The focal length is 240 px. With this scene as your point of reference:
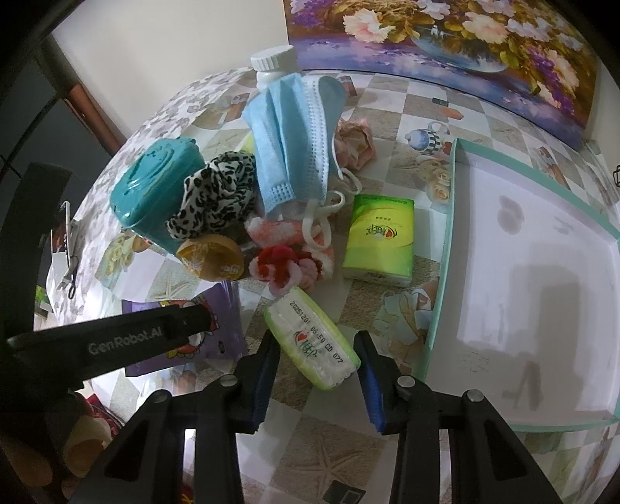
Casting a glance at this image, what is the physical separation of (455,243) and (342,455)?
175mm

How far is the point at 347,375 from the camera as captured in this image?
9.6 cm

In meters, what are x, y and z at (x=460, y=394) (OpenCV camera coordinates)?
(0.100, 0.082, 0.124)

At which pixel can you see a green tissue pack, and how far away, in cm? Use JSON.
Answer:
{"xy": [380, 240], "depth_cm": 15.3}

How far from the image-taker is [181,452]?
0.180 feet

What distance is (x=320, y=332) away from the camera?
0.334 ft

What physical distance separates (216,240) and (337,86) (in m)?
0.12

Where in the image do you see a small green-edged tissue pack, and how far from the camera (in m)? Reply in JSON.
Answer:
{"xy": [310, 342], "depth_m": 0.101}

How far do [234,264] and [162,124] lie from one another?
1.523 feet

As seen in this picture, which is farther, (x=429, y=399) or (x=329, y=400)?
(x=329, y=400)

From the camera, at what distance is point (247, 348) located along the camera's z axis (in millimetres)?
164

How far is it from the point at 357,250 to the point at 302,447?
0.454ft

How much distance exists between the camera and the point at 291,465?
12.3 cm

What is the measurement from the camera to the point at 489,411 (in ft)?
0.18

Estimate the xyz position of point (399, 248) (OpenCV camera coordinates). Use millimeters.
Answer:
(56, -16, 149)

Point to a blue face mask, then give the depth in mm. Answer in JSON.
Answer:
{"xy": [294, 143], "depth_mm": 128}

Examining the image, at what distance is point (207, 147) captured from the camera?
0.27m

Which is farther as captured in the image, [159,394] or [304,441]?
[304,441]

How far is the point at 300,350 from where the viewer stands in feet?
0.33

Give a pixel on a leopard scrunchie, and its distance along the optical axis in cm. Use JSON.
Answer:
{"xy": [216, 197], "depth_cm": 13.9}

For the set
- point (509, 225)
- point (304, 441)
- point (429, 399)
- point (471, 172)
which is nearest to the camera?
point (429, 399)
